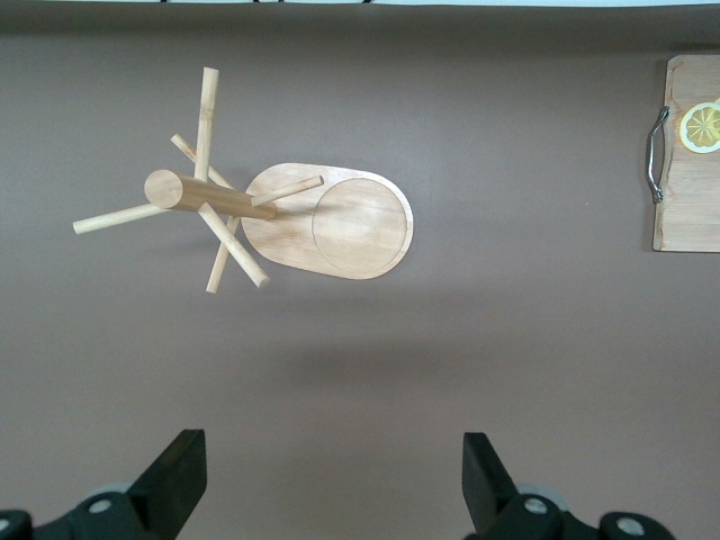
Q1. lateral offset of the wooden rack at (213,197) from the end effector's fingertips.
A1. Left by 10.0 centimeters

Q2. What is the depth value of the wooden rack?
A2. Approx. 31.8 centimeters

